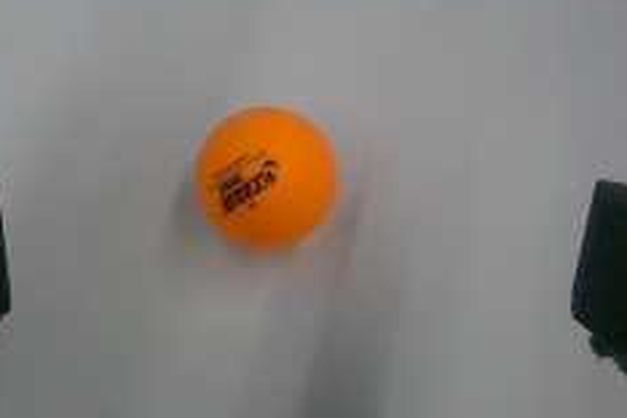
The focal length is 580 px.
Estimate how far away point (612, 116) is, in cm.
18.4
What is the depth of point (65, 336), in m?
0.183
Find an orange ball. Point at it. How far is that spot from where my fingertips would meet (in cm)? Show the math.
Where the fingertips would meet: at (288, 199), depth: about 11.4 cm
Orange ball: at (269, 167), depth: about 15.1 cm
Ahead = object depth - fingertip depth = 15.1 - 11.4 = 3.7 cm
Right of the fingertips: about -0.2 cm
Down from the fingertips: about -0.6 cm
Total distance = sqrt(ahead^2 + right^2 + down^2) = sqrt(3.7^2 + (-0.2)^2 + (-0.6)^2) = 3.8 cm
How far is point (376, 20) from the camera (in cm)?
21.0
